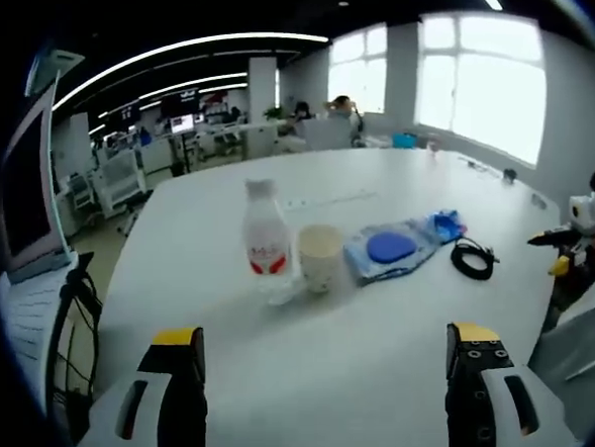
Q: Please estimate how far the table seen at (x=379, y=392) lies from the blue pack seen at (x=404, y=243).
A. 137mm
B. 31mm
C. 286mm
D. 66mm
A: C
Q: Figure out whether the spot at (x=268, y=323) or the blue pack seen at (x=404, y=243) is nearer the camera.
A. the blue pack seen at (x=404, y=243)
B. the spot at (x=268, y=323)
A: B
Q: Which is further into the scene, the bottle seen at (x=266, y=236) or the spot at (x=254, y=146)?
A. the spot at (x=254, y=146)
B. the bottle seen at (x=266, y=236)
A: A
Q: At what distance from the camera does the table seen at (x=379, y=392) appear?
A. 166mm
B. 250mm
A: A
